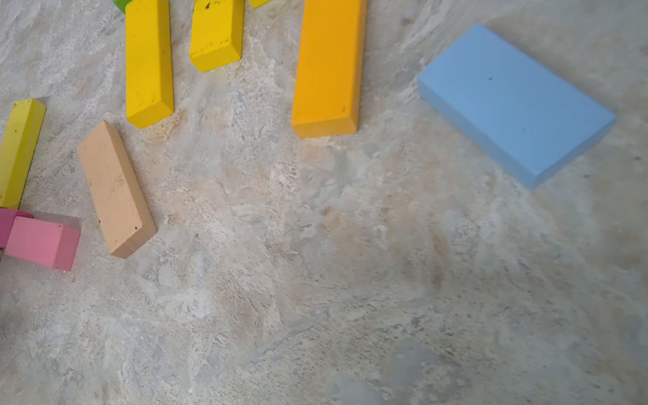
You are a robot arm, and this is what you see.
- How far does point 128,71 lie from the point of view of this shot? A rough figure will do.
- Estimated at 10 in.
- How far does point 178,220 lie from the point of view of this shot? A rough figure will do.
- Estimated at 9 in.
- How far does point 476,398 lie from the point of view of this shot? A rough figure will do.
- Estimated at 6 in.
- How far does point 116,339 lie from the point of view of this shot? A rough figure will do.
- Estimated at 8 in.
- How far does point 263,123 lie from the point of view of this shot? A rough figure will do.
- Estimated at 9 in.
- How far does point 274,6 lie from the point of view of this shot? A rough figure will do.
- Estimated at 10 in.
